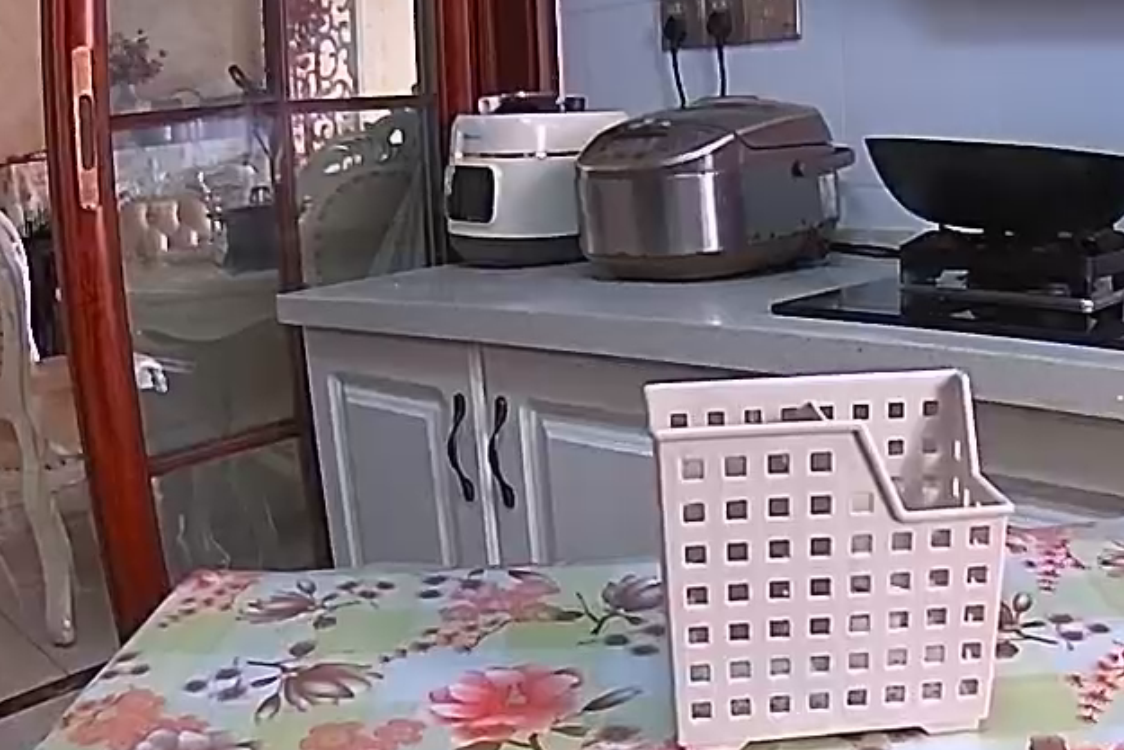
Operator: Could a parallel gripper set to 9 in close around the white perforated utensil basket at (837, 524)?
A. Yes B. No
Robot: A.
